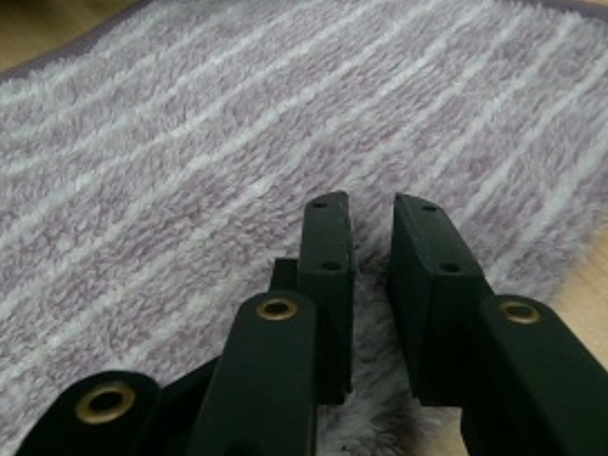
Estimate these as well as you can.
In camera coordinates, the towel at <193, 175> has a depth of 11.5 cm.
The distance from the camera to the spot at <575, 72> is 12.0 cm.
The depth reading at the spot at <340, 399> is 7.9 cm.
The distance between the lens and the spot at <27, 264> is 10.4 cm.
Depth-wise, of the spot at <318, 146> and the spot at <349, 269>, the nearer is the spot at <349, 269>.
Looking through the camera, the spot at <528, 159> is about 10.8 cm away.
